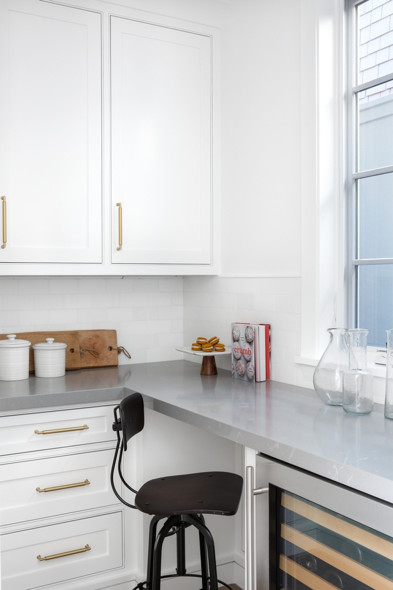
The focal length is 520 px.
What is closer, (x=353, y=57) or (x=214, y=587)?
(x=214, y=587)

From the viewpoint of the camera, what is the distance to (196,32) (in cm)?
267

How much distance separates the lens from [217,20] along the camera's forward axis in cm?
270

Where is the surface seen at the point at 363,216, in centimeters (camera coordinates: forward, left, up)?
(203, -66, 31)

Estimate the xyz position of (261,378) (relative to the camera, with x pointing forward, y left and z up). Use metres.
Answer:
(2.29, -0.29, -0.37)

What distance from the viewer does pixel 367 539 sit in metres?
1.16

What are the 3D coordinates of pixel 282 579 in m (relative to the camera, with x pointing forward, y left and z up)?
(1.44, -0.24, -0.79)

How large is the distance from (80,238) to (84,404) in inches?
30.5

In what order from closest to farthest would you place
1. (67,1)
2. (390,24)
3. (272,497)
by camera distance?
(272,497), (390,24), (67,1)

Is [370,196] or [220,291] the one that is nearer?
[370,196]

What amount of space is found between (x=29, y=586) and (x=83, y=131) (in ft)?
6.37

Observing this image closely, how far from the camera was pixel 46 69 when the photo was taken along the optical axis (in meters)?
2.32

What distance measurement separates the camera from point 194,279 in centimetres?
296

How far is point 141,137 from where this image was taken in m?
2.54

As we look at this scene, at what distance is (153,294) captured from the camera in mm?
2996

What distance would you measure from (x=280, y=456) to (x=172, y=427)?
3.04ft

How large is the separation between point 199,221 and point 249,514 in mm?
1610

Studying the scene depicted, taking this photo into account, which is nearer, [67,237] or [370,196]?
[370,196]

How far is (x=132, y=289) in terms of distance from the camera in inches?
115

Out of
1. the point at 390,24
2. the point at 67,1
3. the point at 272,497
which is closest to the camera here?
the point at 272,497

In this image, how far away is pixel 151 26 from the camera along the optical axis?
2.55 m

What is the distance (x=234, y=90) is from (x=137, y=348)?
1.48 meters

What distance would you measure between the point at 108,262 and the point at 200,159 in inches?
29.2
